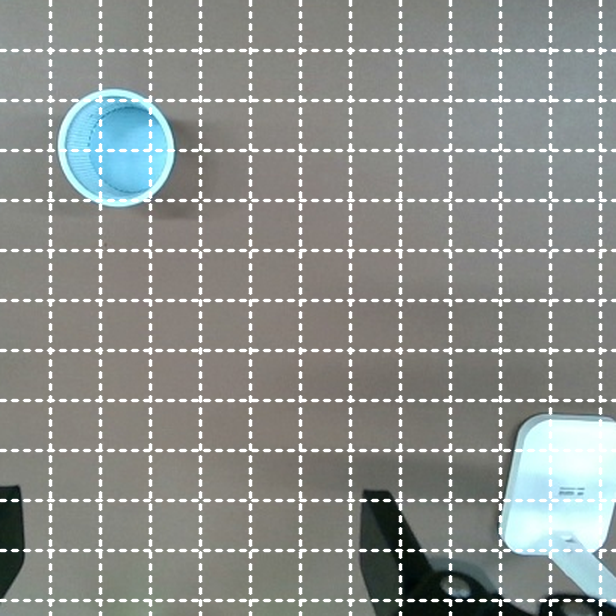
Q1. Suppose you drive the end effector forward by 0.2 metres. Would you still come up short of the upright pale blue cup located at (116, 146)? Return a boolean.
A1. True

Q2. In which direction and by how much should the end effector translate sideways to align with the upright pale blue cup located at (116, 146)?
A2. Left 0.098 metres.

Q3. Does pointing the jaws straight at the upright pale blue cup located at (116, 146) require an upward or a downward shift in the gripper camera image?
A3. Up.

